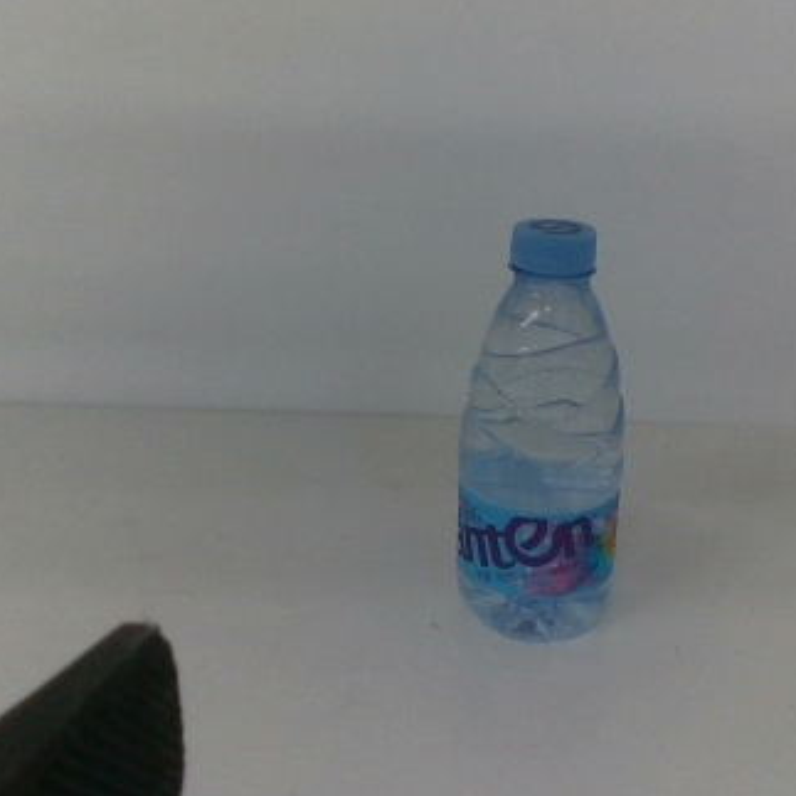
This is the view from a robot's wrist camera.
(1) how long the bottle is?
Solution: 169 millimeters
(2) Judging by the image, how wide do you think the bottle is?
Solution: 64 millimeters
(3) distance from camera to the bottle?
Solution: 432 millimeters
